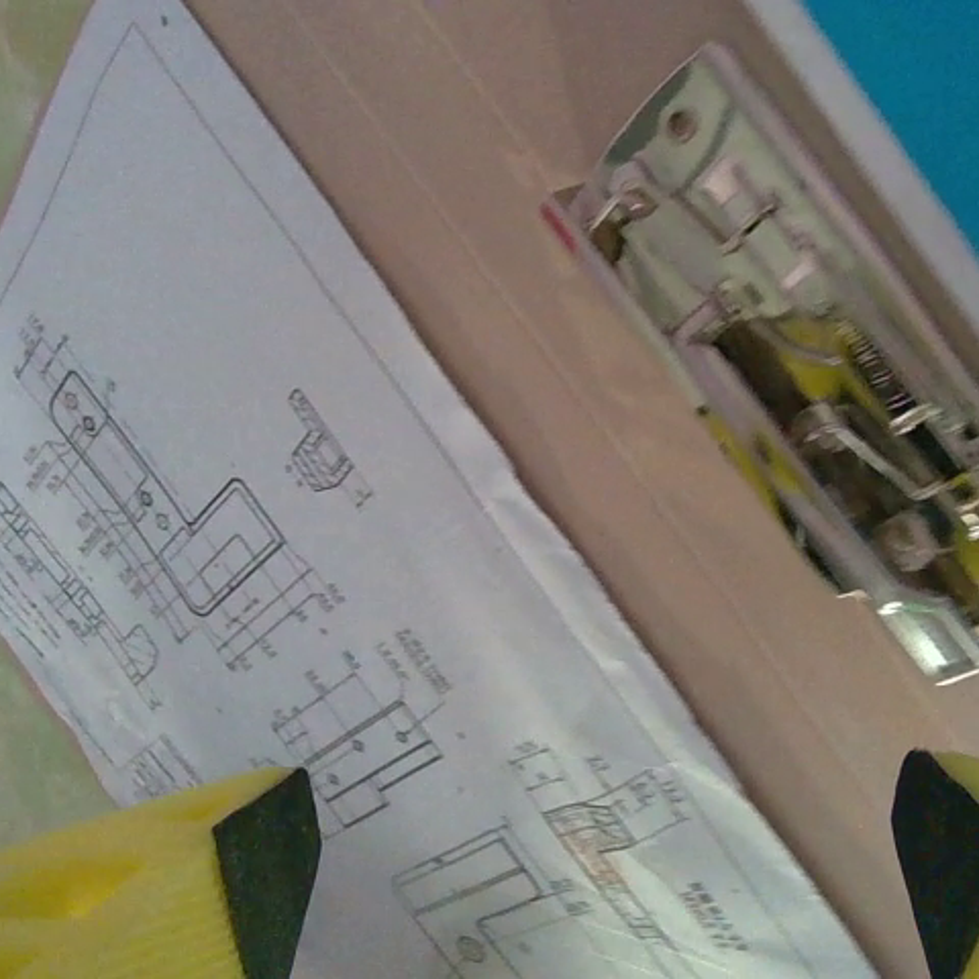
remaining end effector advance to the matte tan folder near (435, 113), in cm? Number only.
9.3
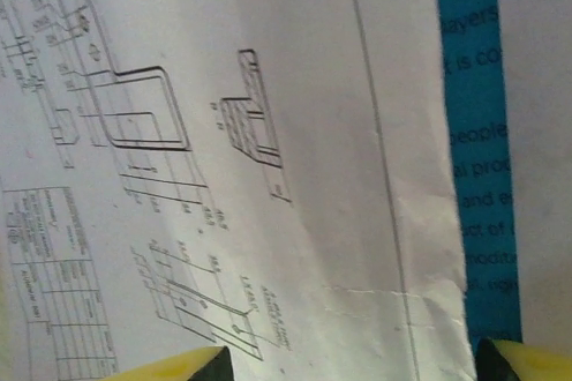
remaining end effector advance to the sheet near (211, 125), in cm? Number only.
4.3
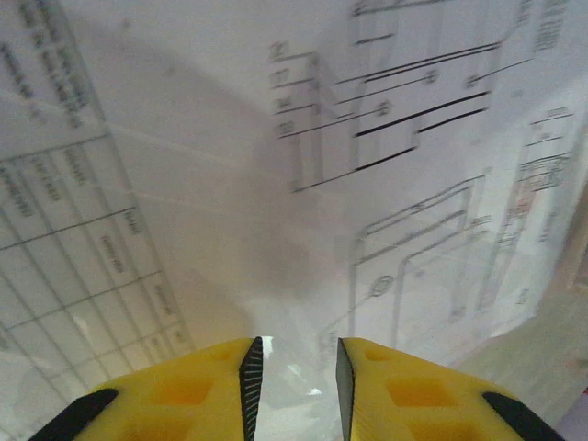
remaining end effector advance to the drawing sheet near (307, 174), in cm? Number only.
1.2
